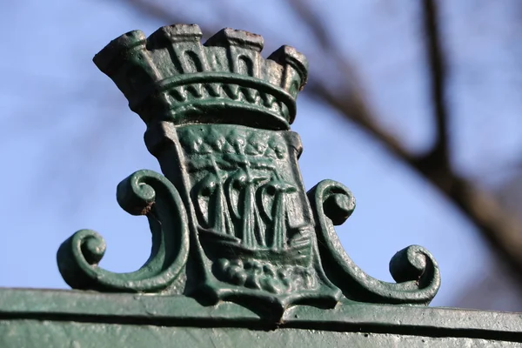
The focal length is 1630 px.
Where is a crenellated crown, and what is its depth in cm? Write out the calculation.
Pixel: (204, 76)
Opposite edges: (95, 63), (300, 89)
Size in the image = sqrt((300 - 95)**2 + (89 - 63)**2) = 207 px
Real size ~ 10.5 cm
Distance = focal length * real size / size in the image = 1630 * 10.5 / 207 = 82.7 cm
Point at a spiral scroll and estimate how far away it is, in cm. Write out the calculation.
Pixel: (351, 276)
Opposite edges: (308, 196), (426, 304)
Size in the image = sqrt((426 - 308)**2 + (304 - 196)**2) = 160 px
Real size ~ 8.0 cm
Distance = focal length * real size / size in the image = 1630 * 8.0 / 160 = 81.5 cm
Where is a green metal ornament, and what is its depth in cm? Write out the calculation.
Pixel: (230, 186)
Opposite edges: (115, 40), (326, 306)
Size in the image = sqrt((326 - 115)**2 + (306 - 40)**2) = 340 px
Real size ~ 16.8 cm
Distance = focal length * real size / size in the image = 1630 * 16.8 / 340 = 80.5 cm
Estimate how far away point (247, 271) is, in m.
0.773
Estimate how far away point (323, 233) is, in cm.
81.1
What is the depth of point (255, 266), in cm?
77.5
